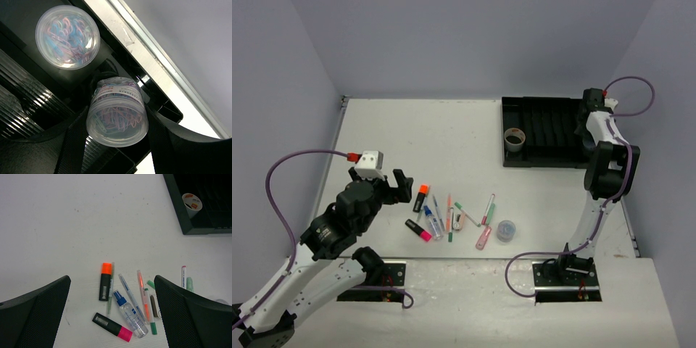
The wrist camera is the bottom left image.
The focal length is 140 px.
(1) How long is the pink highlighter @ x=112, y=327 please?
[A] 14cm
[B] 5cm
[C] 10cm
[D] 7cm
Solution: [C]
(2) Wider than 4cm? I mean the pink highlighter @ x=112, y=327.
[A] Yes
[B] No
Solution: [B]
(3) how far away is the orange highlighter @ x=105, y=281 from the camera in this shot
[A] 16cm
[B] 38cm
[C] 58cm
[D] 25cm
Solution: [B]
